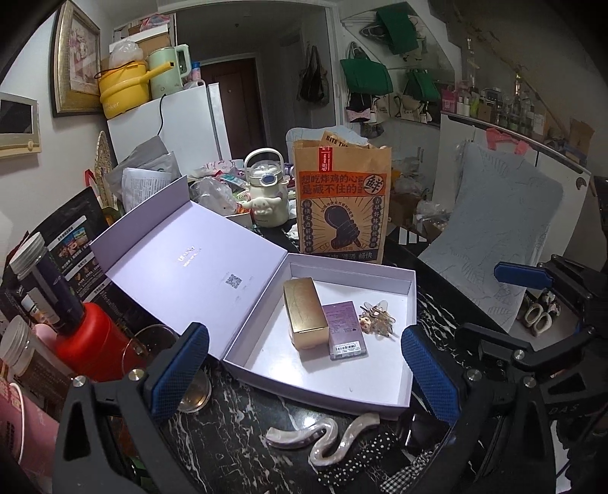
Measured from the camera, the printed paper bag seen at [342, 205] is 36 centimeters away.
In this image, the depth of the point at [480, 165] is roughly 62 centimeters.
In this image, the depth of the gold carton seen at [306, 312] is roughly 29 centimeters.
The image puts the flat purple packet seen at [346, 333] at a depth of 31 centimeters.
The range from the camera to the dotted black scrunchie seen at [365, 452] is 19 centimeters.
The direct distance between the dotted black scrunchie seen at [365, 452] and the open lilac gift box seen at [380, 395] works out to 8 centimeters.
